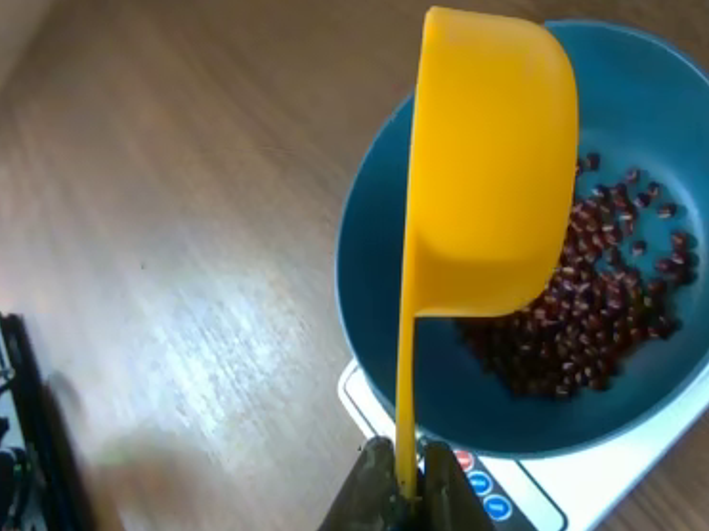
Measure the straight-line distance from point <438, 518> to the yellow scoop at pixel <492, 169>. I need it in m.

0.061 m.

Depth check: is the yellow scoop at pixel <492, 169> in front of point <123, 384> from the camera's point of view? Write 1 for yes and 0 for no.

1

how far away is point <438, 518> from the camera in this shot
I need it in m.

0.069 m.

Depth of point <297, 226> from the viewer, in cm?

45.2 cm.

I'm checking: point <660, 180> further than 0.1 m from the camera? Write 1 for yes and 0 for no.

1

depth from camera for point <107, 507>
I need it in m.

0.507 m.

